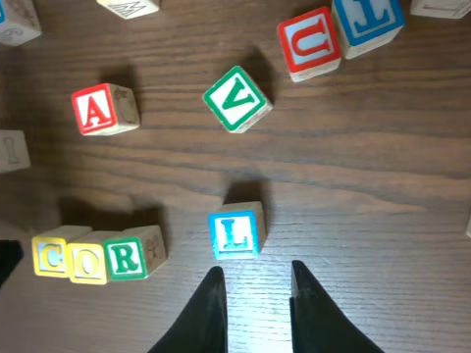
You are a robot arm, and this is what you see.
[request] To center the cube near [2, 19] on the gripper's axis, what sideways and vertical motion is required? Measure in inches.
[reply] Shift 6.7 in to the left and 3.1 in up.
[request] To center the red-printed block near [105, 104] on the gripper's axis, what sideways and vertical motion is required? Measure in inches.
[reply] Shift 3.7 in to the left and 1.1 in up.
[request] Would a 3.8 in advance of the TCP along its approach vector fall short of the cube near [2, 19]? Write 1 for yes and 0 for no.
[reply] 1
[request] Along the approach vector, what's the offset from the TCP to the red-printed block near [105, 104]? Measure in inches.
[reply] Approx. 5.4 in.
